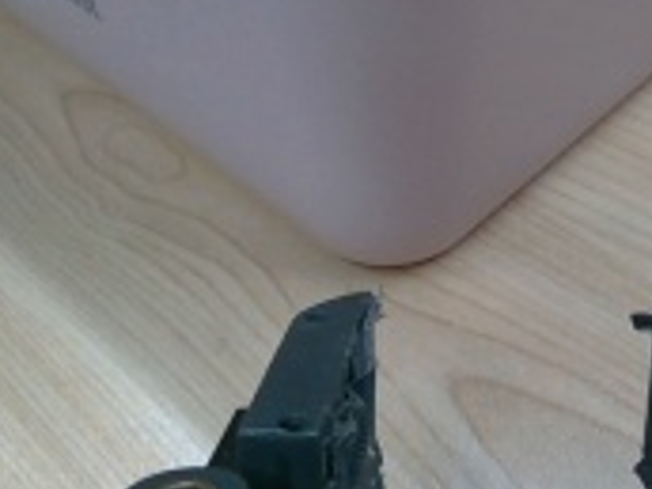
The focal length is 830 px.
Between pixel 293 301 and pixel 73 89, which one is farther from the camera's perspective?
pixel 73 89

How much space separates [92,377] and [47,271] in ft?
0.100

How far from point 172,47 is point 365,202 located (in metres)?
0.050

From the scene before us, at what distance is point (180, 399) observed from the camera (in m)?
0.157

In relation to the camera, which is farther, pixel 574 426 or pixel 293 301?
pixel 293 301

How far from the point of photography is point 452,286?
166 mm

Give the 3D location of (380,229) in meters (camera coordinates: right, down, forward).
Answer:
(0.011, -0.003, 0.158)

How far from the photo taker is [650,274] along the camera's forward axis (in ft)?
0.531

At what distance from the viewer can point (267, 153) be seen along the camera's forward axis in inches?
6.48

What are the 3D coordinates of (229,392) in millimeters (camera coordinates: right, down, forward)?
(-17, 28, 157)

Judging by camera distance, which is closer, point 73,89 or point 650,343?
point 650,343

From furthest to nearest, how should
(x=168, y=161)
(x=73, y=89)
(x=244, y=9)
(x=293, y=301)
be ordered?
(x=73, y=89) → (x=168, y=161) → (x=293, y=301) → (x=244, y=9)

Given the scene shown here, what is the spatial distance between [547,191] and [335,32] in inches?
2.90

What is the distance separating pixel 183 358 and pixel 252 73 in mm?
55

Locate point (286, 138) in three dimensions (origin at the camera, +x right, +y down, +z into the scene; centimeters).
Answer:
(-0.6, -1.9, 15.4)

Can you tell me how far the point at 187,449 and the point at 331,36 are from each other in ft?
0.250

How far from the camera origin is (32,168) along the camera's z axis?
20.3 cm

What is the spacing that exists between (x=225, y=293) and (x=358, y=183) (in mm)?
40

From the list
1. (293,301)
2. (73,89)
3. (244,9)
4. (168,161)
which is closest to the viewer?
(244,9)

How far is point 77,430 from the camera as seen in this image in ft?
0.512

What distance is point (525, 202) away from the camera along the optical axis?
0.586 feet

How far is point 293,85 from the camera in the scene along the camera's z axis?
14.1 centimetres

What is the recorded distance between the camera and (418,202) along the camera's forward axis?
15.4cm
